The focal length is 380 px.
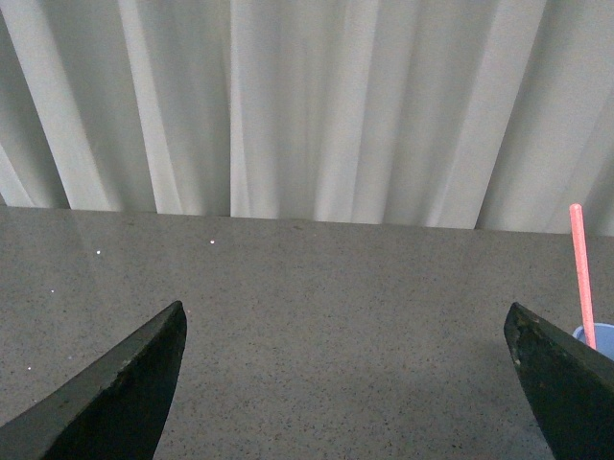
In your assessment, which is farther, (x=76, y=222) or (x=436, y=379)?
(x=76, y=222)

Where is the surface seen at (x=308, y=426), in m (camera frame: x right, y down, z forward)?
(0.002, 0.177, 0.353)

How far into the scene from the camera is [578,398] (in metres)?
0.075

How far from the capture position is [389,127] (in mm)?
583

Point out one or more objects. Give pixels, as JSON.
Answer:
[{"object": "cup", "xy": [599, 339]}]

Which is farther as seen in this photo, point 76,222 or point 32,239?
point 76,222

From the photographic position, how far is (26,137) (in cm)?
64.3

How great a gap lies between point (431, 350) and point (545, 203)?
14.53 inches

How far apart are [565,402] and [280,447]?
1.011 ft

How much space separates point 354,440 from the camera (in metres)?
0.342

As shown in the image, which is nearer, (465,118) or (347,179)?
(465,118)

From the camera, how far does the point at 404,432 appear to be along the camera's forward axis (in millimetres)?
349

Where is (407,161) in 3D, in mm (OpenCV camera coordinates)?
(166, -122, 629)

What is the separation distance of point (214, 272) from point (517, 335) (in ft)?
1.622

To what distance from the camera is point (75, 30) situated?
539 millimetres

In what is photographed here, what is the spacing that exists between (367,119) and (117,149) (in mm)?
429

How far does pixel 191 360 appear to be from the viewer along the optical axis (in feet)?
1.365

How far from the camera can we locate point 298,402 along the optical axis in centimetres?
37.4
